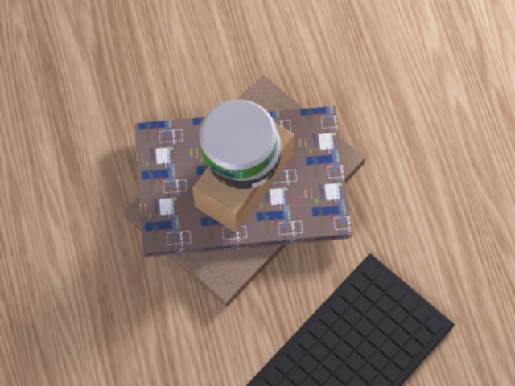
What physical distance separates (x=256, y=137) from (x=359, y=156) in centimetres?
19.7

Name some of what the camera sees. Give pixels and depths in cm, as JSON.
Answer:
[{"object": "book", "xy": [278, 215], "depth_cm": 147.5}]

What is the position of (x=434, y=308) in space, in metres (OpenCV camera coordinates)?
(0.206, 0.134, 1.454)

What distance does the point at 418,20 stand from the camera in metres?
1.612

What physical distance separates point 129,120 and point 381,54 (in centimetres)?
33.2

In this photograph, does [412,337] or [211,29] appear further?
[211,29]

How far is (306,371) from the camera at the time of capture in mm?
1427

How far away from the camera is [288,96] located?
154.9 cm

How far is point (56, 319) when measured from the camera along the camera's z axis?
146.6cm

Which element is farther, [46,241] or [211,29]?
[211,29]

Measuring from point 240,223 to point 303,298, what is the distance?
11.8 centimetres

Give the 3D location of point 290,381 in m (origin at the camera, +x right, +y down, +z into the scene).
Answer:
(0.038, 0.215, 1.423)

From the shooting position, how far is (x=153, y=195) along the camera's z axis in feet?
4.873

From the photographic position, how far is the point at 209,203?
1.434 meters

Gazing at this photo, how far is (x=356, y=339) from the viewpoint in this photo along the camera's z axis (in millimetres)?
1438

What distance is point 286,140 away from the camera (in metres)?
1.443

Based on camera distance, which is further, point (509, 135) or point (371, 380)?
point (509, 135)

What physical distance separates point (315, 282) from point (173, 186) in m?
0.205
